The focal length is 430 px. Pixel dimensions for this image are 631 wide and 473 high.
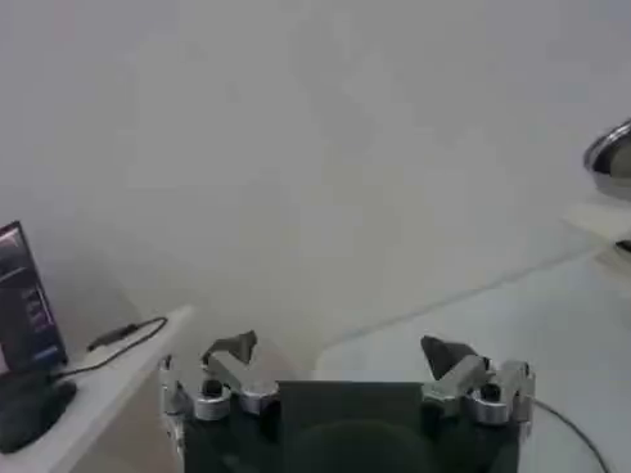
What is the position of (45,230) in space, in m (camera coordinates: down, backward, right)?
(-0.011, -0.809, -0.516)

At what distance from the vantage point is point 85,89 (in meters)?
0.711

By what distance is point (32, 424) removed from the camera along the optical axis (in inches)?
18.46

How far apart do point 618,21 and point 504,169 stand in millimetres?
239

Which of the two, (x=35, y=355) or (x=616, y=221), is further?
(x=35, y=355)

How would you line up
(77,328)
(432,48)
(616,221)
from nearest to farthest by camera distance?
(616,221), (432,48), (77,328)

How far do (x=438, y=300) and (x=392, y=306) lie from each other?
0.270ft

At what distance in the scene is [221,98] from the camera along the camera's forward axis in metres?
0.686

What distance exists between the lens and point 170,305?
2.717ft

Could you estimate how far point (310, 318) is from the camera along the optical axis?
79.7cm

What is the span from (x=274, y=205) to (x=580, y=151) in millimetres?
489

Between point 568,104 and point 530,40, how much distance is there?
0.110 meters

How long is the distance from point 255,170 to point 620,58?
562mm

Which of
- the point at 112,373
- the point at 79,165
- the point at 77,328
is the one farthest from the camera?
the point at 77,328

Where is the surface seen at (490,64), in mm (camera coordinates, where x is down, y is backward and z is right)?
(-251, -615, 256)

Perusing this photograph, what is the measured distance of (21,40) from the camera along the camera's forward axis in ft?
2.287

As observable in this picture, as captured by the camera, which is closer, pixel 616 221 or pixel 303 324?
pixel 616 221

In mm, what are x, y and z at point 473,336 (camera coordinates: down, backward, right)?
(149, -630, 236)

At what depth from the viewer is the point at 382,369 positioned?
2.166 feet

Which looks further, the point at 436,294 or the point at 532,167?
the point at 436,294

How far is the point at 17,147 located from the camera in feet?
2.500

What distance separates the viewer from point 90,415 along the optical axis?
0.469 metres

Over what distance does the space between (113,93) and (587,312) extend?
789mm
